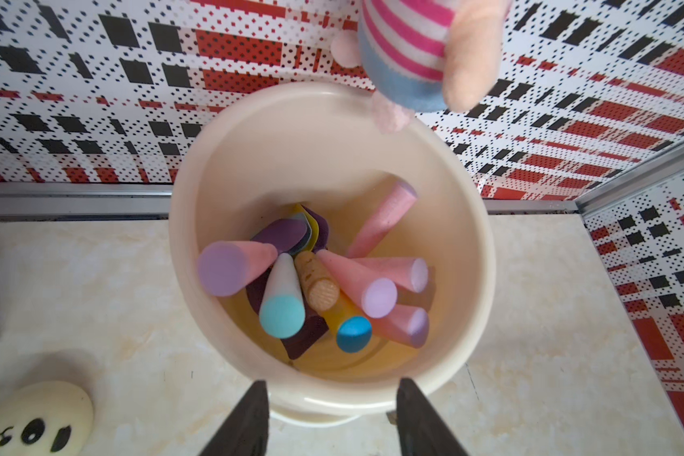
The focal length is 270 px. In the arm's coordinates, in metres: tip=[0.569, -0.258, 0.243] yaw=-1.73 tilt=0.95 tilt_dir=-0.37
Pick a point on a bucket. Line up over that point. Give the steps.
Bucket: at (192, 260)
Going straight down, the gripper lands at: (307, 390)
Offset right in the image ≈ -0.063 m
Offset up in the image ≈ 0.058 m
Image right, in the arm's axes = (cos(yaw), sin(yaw)) = (cos(-1.73), sin(-1.73)) = (-0.159, -0.987)
Image up, in the arm's axes = (-sin(yaw), cos(yaw)) = (0.987, -0.159)
Move = offset right × image right + offset up × image up = -0.063 × (-0.159, -0.987) + 0.058 × (0.987, -0.159) = (0.067, 0.053) m
Goal = tip + move = (0.569, -0.258) + (0.067, 0.053) = (0.636, -0.205) m
Distance to move = √(0.067² + 0.053²) = 0.085 m
Lined up before the move (within 0.02 m)? 0.085 ≥ 0.02, so no
